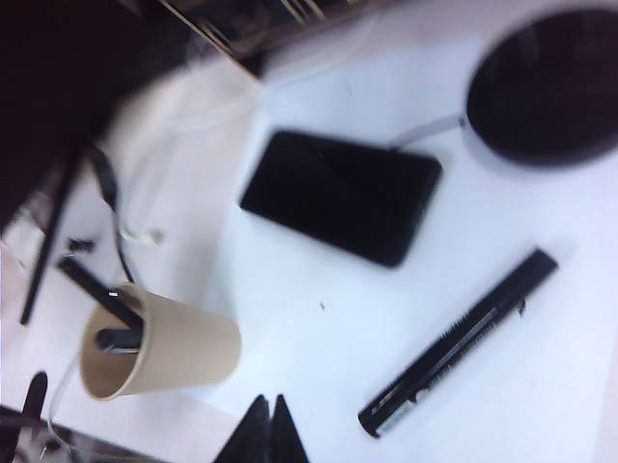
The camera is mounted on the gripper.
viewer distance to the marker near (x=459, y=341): 23.7 centimeters
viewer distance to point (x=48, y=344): 52.8 centimeters
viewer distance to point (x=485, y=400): 23.3 centimeters
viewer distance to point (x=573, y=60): 25.8 centimeters
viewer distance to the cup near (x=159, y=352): 27.8 centimeters
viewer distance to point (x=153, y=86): 58.2 centimeters
